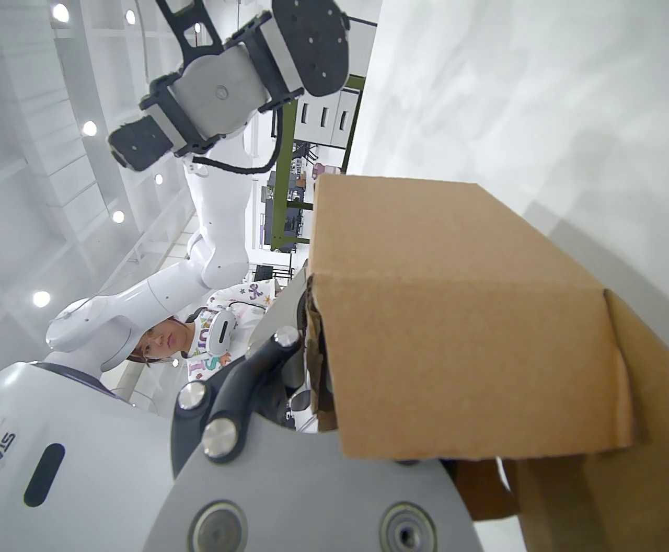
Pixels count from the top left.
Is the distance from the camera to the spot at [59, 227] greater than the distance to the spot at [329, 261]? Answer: yes
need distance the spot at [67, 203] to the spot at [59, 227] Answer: I get 402 mm.
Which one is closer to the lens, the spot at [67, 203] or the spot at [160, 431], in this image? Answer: The spot at [160, 431], by the look of it.
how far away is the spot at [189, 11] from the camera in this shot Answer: Its depth is about 181 mm.
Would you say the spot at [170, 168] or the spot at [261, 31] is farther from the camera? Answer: The spot at [170, 168] is more distant.
